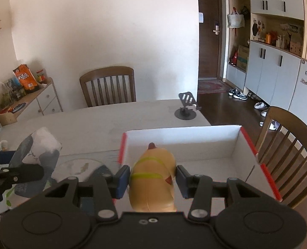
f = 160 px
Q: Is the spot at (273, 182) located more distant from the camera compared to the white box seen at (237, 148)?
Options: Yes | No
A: No
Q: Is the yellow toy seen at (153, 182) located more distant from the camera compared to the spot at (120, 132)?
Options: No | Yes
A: No
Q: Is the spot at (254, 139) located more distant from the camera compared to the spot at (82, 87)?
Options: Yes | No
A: Yes
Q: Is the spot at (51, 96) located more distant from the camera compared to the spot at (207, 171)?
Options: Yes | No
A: Yes
